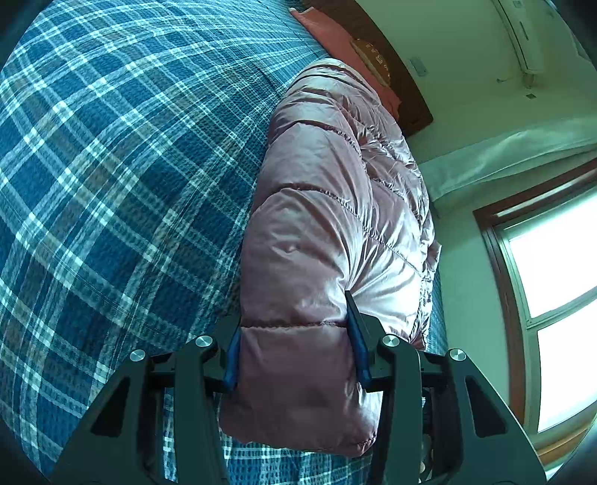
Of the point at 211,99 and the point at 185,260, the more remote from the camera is the point at 211,99.
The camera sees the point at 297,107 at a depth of 16 cm.
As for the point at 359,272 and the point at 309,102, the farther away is the point at 309,102.
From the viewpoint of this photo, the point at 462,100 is 128 cm away.
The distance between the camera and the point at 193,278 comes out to 11 cm.
